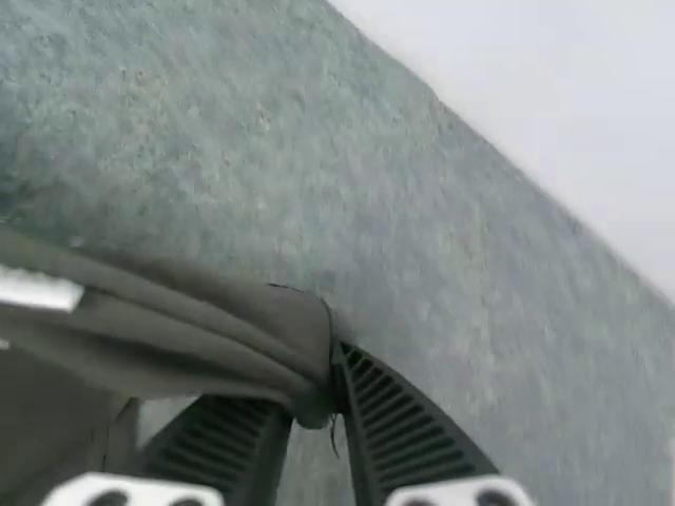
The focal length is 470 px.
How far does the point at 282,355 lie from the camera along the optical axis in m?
0.117

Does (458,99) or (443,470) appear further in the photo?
(458,99)

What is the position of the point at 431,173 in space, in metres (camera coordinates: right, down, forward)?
(0.066, -0.063, 0.375)

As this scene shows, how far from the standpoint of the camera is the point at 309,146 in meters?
0.318

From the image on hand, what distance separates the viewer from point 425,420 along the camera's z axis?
0.305ft

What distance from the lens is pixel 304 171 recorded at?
1.024 ft

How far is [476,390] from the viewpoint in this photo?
1.148ft

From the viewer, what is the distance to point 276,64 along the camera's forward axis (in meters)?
0.318

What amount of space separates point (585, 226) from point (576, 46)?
19.0 cm

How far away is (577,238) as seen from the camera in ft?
1.514

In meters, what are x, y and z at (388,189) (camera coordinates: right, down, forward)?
(0.030, -0.047, 0.347)

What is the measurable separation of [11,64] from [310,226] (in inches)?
6.96

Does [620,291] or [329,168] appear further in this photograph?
[620,291]

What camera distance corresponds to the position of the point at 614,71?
35.3 cm

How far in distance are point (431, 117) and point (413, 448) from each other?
34.3 cm

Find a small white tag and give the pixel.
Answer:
[36,288]

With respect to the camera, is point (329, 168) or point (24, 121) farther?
point (329, 168)

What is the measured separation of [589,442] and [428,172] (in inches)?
10.46
